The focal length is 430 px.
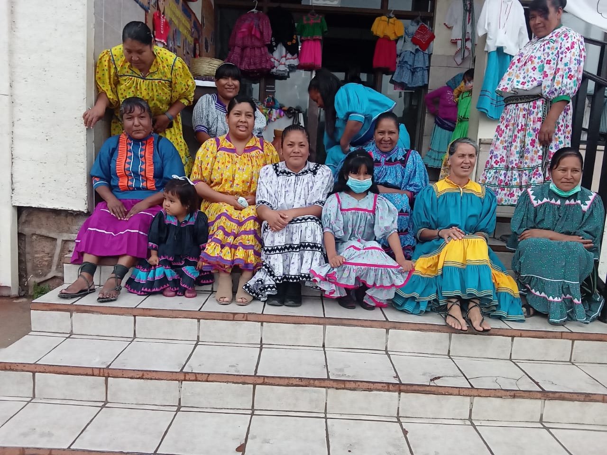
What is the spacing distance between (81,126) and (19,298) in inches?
60.4

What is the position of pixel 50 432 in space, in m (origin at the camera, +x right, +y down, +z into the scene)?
(-1.20, 0.98, 2.05)

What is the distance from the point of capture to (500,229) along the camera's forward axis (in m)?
4.11

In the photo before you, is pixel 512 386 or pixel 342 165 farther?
pixel 342 165

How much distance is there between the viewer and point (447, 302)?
289cm

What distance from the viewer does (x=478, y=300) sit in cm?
288

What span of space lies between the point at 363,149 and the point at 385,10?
431 cm

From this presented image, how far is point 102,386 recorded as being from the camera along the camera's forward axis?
2334 millimetres

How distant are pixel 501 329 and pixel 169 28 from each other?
4.51 metres

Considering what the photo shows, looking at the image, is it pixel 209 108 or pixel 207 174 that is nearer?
pixel 207 174

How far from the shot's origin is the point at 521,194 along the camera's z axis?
330cm

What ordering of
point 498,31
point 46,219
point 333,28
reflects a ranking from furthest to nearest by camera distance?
point 333,28
point 498,31
point 46,219

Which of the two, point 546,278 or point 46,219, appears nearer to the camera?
point 546,278

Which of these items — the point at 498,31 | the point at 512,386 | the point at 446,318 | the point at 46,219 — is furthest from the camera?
the point at 498,31

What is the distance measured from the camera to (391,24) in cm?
667

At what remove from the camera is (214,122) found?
4.07 m

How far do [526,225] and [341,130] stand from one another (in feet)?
5.43

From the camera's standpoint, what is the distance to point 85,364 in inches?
94.4

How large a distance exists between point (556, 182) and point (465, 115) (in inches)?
99.0

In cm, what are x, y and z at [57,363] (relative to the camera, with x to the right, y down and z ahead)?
(-137, 76, 239)

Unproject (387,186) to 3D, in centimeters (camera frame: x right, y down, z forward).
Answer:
(70, -34, 358)

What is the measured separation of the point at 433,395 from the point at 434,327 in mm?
529

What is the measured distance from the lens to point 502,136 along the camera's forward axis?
12.3 feet
